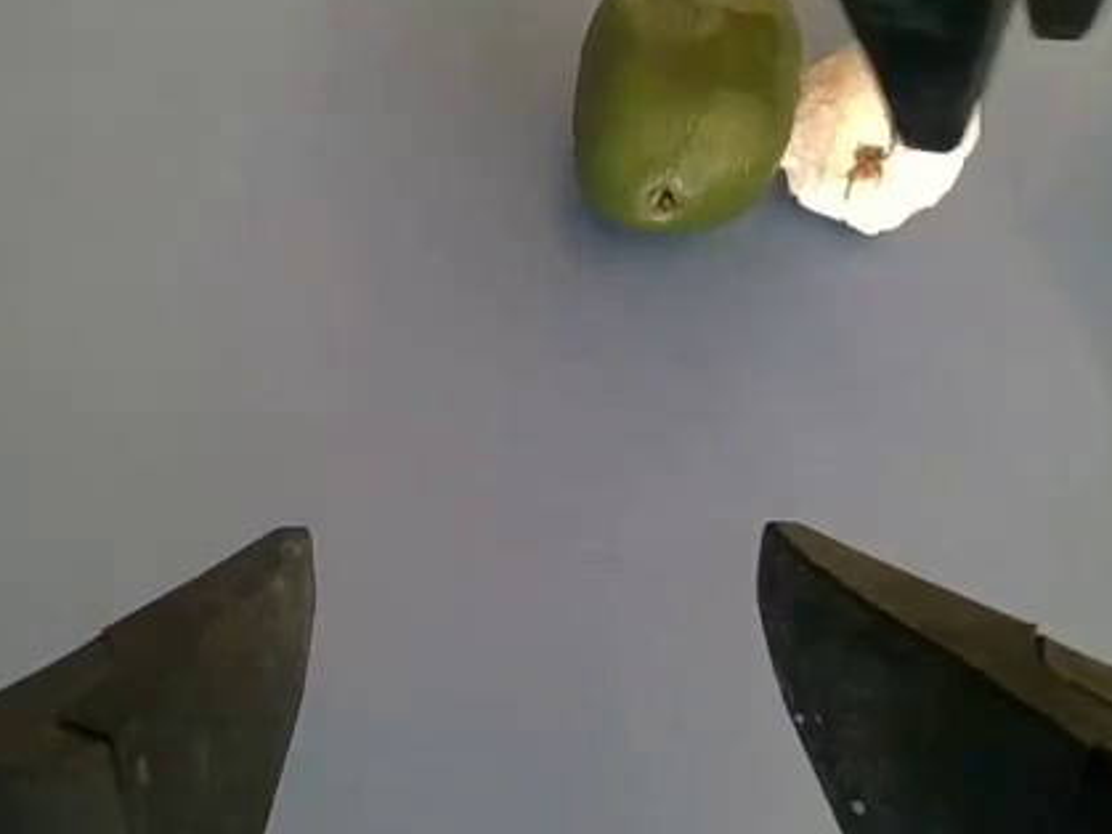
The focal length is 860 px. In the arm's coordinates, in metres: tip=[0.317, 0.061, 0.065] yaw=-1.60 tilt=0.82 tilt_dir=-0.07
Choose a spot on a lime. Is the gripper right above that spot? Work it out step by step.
Lime: at (683, 86)
Spot straight below the gripper: (493, 676)
Error right in the picture ~ 0.038 m
Error up in the picture ~ 0.112 m
Picture right, in the arm's axes = (cos(yaw), sin(yaw)) = (cos(-1.60), sin(-1.60)) = (-0.029, -1.000)
Picture up, in the arm's axes = (-sin(yaw), cos(yaw)) = (1.000, -0.029)
Move = error right * picture right + error up * picture up = 0.038 * (-0.029, -1.000) + 0.112 * (1.000, -0.029) = (0.111, -0.041) m
New position = tip + move = (0.317, 0.061) + (0.111, -0.041) = (0.428, 0.020) m
Distance to move = sqrt(0.111**2 + (-0.041)**2) = 0.118 m
Lined up (within 0.02 m)? 0.118 >= 0.02, so no
